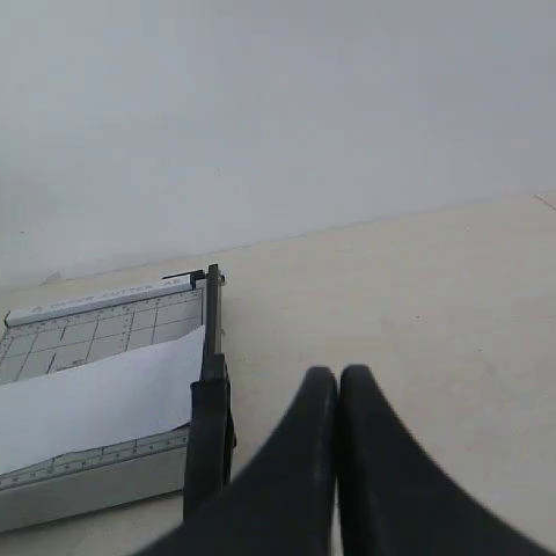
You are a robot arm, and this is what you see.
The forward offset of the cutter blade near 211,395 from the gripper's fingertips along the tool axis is 183 mm.
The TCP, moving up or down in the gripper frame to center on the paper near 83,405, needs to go 165 mm down.
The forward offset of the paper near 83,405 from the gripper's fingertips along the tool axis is 242 mm.
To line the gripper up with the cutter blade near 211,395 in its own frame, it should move 71 mm left and 118 mm down.
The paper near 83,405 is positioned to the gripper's left.
